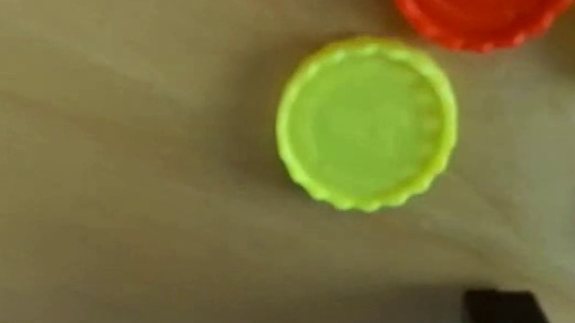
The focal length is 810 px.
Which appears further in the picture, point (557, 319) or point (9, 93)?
point (557, 319)

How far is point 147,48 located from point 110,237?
0.132ft

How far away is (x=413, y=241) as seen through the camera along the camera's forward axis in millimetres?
159

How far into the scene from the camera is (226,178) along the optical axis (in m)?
0.15

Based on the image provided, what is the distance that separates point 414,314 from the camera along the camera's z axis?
169 mm

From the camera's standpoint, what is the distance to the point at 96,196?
15.7cm

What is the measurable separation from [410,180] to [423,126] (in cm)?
1.1

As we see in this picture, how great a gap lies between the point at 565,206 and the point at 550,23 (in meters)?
0.04

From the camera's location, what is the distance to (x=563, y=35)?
0.452 feet

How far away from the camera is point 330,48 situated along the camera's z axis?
0.14 metres

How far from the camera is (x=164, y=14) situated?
13.9 cm

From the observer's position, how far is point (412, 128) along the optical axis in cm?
14.3

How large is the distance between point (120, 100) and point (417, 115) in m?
0.05

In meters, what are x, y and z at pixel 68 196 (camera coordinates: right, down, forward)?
(-0.041, 0.007, 0.157)

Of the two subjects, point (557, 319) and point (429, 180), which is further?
point (557, 319)

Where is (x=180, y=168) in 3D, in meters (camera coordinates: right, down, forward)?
(-0.020, 0.002, 0.153)

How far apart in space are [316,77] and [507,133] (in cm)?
3.7

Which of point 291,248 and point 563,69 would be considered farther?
point 291,248

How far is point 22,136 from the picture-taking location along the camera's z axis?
0.497 ft

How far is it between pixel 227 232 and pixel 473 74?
56mm

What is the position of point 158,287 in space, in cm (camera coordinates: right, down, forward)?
(-2.6, 2.6, 16.7)
